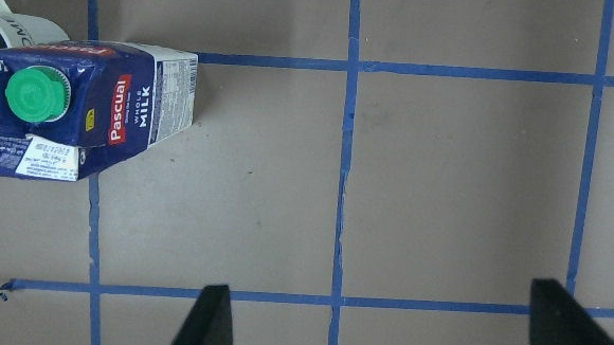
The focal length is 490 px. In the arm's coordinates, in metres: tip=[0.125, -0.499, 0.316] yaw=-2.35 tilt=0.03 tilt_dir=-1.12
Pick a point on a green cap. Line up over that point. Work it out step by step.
Green cap: at (38, 89)
Going straight down, the gripper lands at: (350, 148)
Gap right in the picture ≈ -0.177 m
Gap up in the picture ≈ 0.067 m
Picture right, in the arm's axes = (cos(yaw), sin(yaw)) = (cos(-2.35), sin(-2.35)) = (-0.703, -0.711)
Picture up, in the arm's axes = (-sin(yaw), cos(yaw)) = (0.711, -0.703)
Move = gap right × picture right + gap up × picture up = -0.177 × (-0.703, -0.711) + 0.067 × (0.711, -0.703) = (0.172, 0.079) m
New position = tip + move = (0.125, -0.499) + (0.172, 0.079) = (0.297, -0.420) m
Distance to move = √(0.172² + 0.079²) = 0.189 m
Lined up before moving (within 0.02 m)? 0.189 ≥ 0.02, so no
